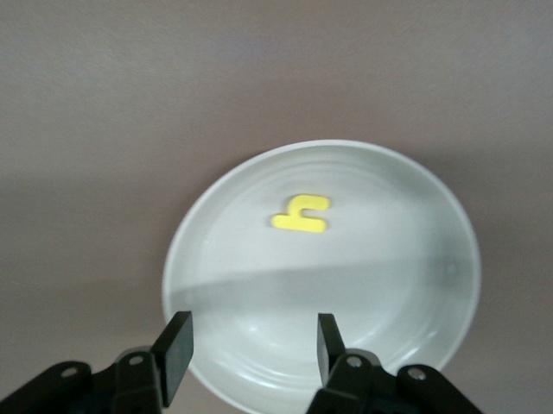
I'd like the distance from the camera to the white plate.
about 22.1 centimeters
